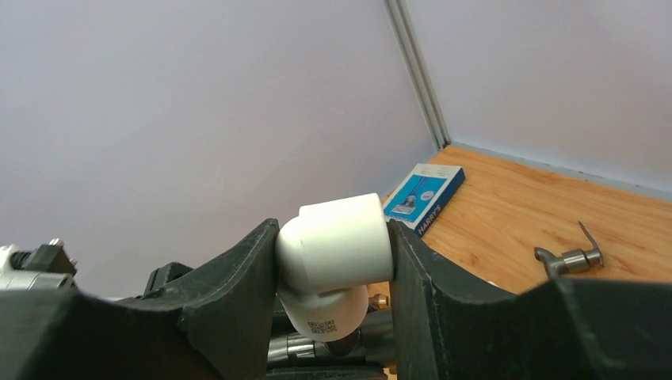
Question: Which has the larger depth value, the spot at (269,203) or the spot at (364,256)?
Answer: The spot at (269,203)

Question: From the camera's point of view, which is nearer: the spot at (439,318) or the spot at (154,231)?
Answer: The spot at (439,318)

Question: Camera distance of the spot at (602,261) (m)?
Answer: ~0.449 m

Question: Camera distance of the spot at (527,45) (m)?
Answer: ~0.558 m

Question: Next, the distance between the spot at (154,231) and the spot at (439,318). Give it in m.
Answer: ~0.692 m

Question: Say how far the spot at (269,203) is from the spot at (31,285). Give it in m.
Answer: ~0.613 m

